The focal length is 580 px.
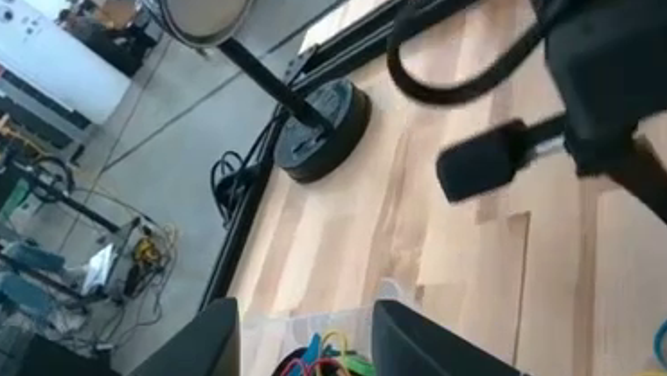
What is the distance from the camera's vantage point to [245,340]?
1.867 feet

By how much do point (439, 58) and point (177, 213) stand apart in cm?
304.4

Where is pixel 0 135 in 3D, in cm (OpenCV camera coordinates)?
(-179.6, -28.6, 295.0)

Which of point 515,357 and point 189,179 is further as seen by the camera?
point 189,179

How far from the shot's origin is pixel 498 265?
0.406 metres

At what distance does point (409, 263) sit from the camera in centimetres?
47.0

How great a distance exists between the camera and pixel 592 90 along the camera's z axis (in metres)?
0.216

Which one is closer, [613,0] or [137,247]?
[613,0]

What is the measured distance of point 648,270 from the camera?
33.5cm

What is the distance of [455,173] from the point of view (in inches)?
11.58

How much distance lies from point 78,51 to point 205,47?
4.949 meters

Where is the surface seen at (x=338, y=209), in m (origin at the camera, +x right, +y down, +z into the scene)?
(0.003, 0.022, 0.584)

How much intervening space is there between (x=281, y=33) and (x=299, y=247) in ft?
10.786

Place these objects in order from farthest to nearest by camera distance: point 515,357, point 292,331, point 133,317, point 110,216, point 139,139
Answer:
point 139,139 > point 110,216 > point 133,317 > point 292,331 > point 515,357

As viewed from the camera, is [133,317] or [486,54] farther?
[133,317]

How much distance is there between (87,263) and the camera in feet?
12.112

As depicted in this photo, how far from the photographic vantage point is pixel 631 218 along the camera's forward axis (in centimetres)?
36.0

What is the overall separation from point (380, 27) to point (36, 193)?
310.1 cm

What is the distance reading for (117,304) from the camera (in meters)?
3.313

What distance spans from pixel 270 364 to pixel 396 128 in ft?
0.851

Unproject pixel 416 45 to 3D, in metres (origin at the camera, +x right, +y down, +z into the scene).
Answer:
(0.086, -0.152, 0.655)

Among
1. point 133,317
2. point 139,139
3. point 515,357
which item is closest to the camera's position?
point 515,357

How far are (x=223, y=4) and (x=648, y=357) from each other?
0.400 metres
